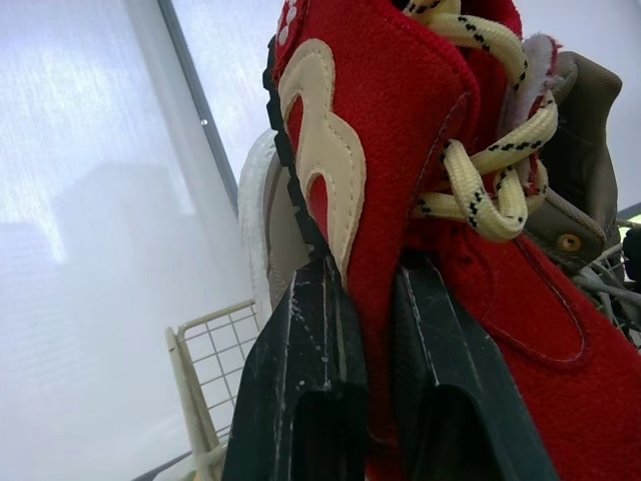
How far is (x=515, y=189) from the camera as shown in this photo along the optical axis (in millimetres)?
72

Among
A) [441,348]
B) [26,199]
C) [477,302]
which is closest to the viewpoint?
[441,348]

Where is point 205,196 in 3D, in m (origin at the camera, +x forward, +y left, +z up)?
(0.755, 0.229, 0.081)

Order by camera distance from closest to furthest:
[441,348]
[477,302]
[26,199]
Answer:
[441,348] → [477,302] → [26,199]

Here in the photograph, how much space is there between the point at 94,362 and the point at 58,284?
0.14m

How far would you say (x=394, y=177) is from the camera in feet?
0.23

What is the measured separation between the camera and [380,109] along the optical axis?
0.232 ft

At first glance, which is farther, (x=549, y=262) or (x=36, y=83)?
(x=36, y=83)

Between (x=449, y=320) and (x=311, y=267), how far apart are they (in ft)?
0.10

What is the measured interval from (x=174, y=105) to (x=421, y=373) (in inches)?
31.48

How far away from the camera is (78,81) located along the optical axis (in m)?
0.68

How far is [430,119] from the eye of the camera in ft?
0.22

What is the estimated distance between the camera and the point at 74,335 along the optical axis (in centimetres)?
62.8

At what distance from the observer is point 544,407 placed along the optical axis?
0.08 metres

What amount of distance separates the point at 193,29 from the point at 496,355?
2.778 ft

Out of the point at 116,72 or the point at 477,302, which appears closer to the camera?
the point at 477,302

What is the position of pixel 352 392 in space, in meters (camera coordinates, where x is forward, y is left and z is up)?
(0.060, -0.004, -0.023)

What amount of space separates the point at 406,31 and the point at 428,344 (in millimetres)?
53

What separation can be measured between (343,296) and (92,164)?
73.6 centimetres

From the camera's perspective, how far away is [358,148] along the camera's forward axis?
72 mm

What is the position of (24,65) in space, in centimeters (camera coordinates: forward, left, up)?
(64.1, 49.6, 28.5)

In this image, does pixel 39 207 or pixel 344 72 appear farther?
pixel 39 207

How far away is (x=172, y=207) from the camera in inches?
28.56
